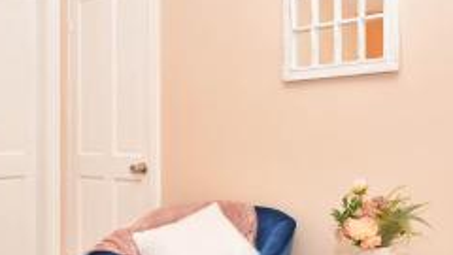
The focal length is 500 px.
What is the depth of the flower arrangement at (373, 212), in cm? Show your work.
Endpoints: (332, 220), (426, 220)
Physical size ~ 29.7 cm
Size in the image = 426 - 332 = 94 px
Distance from the camera = focal length * physical size / size in the image = 500 * 29.7 / 94 = 158.0 cm
